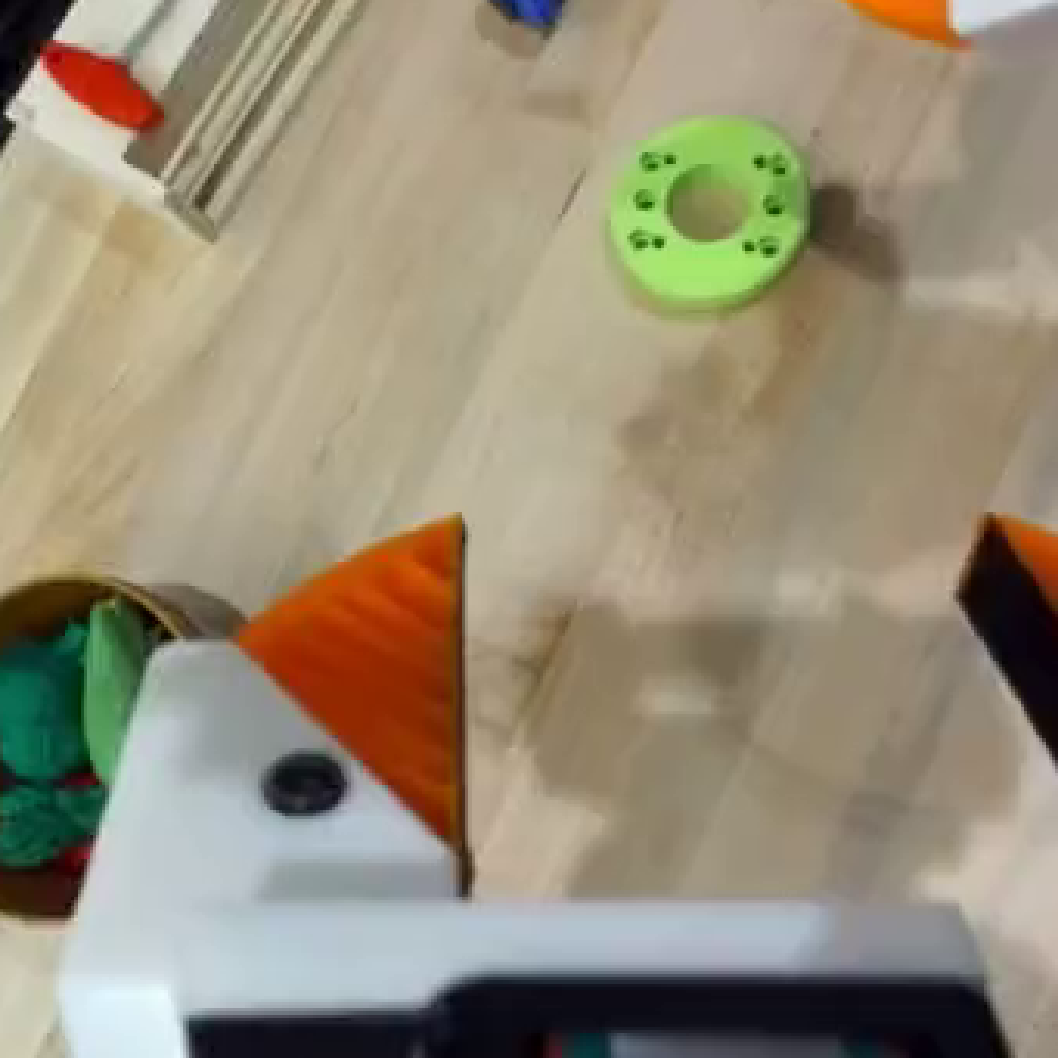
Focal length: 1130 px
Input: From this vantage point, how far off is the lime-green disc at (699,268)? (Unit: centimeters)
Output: approximately 50.3 cm
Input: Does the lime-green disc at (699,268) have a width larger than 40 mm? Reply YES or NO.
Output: YES
